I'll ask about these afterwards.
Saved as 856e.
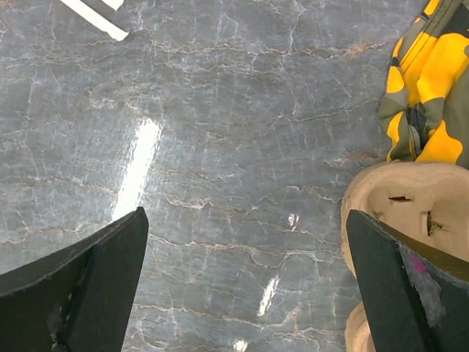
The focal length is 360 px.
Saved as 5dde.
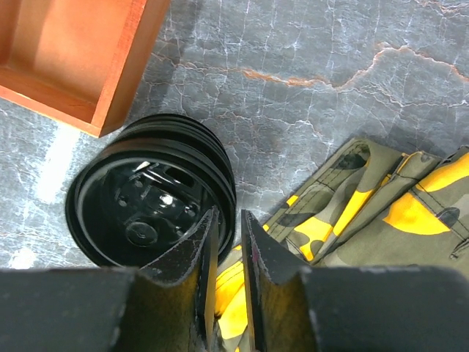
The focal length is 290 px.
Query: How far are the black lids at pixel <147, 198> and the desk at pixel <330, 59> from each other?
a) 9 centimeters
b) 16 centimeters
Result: b) 16 centimeters
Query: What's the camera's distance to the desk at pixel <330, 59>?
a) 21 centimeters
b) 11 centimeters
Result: a) 21 centimeters
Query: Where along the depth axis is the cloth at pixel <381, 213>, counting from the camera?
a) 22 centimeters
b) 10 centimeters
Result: a) 22 centimeters
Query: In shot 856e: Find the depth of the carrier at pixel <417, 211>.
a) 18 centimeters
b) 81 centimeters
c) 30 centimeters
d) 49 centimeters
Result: c) 30 centimeters
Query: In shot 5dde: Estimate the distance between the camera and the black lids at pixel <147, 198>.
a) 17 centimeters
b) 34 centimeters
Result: a) 17 centimeters
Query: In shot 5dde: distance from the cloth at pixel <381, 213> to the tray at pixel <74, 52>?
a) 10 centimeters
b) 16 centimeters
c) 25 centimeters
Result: c) 25 centimeters
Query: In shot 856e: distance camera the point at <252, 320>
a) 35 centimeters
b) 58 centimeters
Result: a) 35 centimeters
